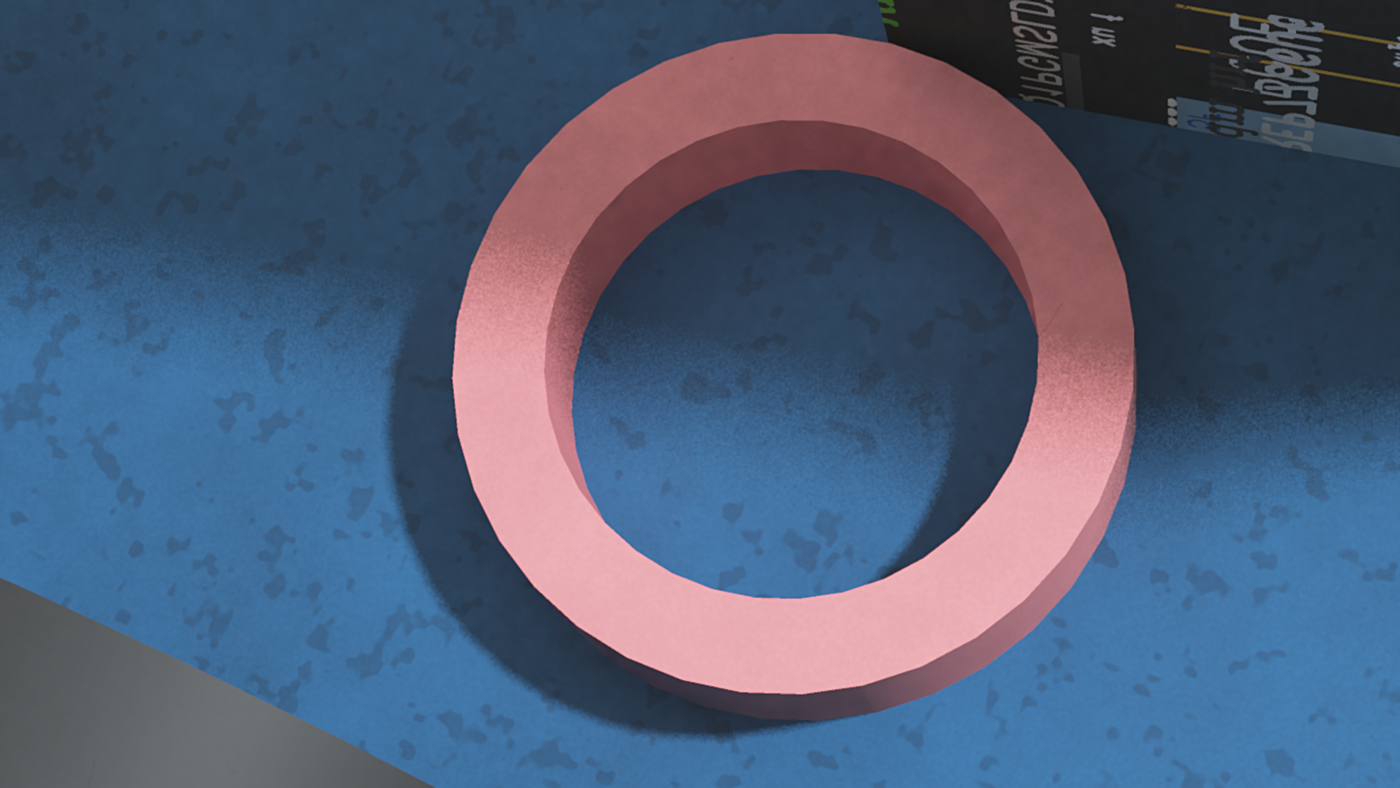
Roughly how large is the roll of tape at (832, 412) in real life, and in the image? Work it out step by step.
Actual size ≈ 10.7 cm
Edge pixels: (593, 104), (1012, 645)
Size in the image = √((1012 - 593)² + (645 - 104)²) = 684 px
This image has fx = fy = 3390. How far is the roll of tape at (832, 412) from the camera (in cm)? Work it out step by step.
Distance from the camera = focal length · actual size / size in the image = 3390 · 10.7 / 684 = 53.0 cm
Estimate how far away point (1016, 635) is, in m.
0.520
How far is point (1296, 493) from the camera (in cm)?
52.4
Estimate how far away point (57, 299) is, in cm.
56.2
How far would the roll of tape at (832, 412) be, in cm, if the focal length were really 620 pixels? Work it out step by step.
Distance from the camera = focal length · actual size / size in the image = 620 · 10.7 / 684 = 9.7 cm
